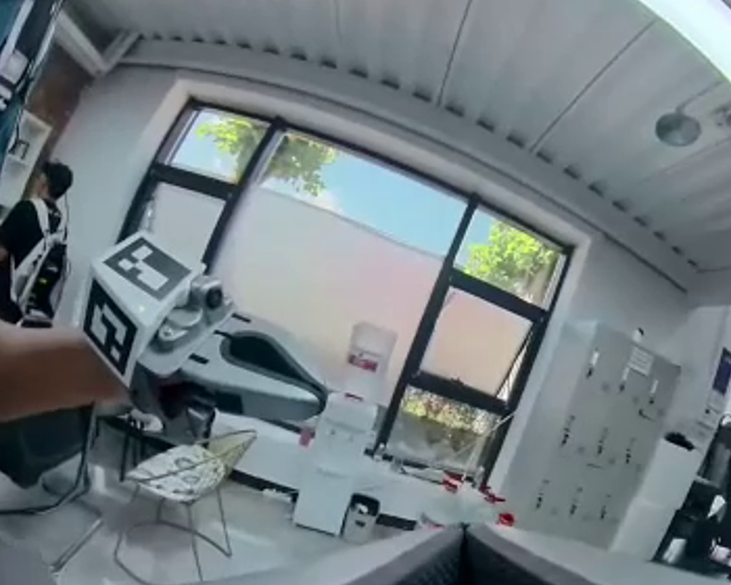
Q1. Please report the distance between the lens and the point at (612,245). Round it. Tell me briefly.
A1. About 2.7 metres from the camera.

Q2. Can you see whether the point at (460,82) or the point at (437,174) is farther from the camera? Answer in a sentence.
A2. The point at (437,174) sits farther back.

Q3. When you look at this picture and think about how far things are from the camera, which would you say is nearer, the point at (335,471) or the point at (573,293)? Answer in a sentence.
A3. The nearer one is the point at (335,471).

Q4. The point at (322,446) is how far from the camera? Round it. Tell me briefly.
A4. Approximately 2.3 metres.

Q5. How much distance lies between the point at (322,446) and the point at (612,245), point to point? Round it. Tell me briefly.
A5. Somewhere around 3.5 metres.

